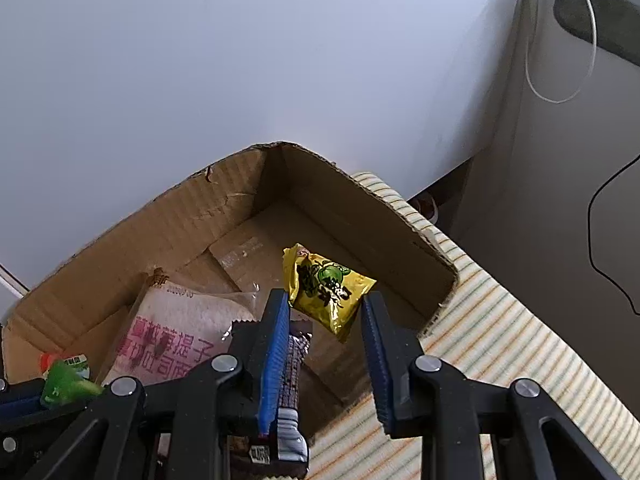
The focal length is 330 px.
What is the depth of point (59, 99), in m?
0.130
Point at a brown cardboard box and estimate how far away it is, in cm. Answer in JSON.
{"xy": [222, 210], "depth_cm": 23.9}
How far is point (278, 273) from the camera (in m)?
0.227
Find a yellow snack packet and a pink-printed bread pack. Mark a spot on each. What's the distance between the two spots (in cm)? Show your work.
Yellow snack packet: pixel (327, 288), depth ≈ 11.7 cm
Pink-printed bread pack: pixel (178, 335), depth ≈ 15.8 cm
Difference across the image ≈ 8.7 cm
Depth difference = 15.8 - 11.7 = 4.1 cm
Straight-line distance = √(difference across the image² + depth difference²) = √(8.7² + 4.1²) = 9.6 cm
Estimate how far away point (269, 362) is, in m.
0.077
